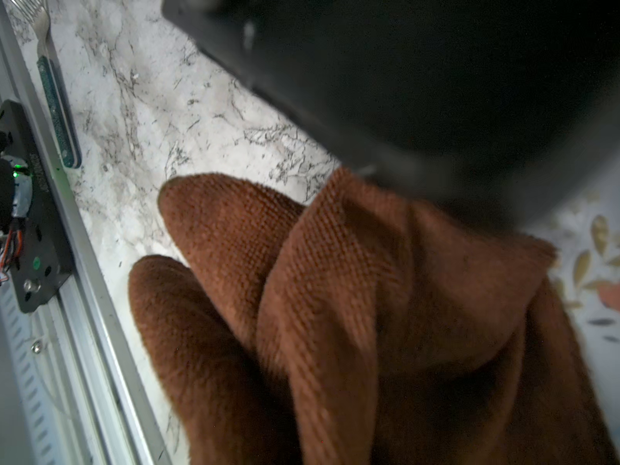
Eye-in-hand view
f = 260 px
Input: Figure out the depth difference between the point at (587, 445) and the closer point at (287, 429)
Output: 1.1 inches
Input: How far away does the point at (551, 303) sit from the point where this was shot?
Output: 3.7 inches
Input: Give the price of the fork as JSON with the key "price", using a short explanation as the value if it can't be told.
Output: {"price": "can't tell from the photo"}
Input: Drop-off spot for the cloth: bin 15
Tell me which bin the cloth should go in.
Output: The cloth should go in bin 15.
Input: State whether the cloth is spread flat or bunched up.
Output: Bunched up
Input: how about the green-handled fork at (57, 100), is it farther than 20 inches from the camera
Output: no
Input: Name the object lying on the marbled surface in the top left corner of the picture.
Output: It is a fork.
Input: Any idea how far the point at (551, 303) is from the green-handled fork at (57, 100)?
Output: 14.8 inches
